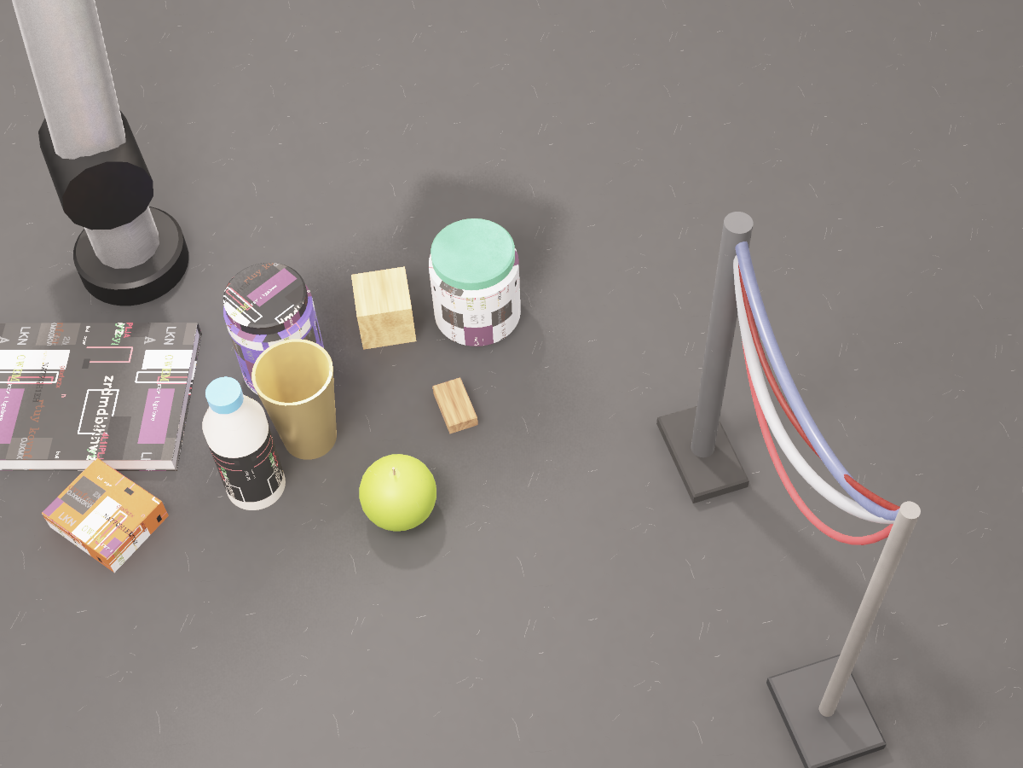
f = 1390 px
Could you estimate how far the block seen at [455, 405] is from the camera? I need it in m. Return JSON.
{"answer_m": 1.34}
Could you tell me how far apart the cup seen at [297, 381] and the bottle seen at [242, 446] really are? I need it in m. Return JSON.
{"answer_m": 0.12}
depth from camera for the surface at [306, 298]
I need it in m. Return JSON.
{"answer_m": 1.29}
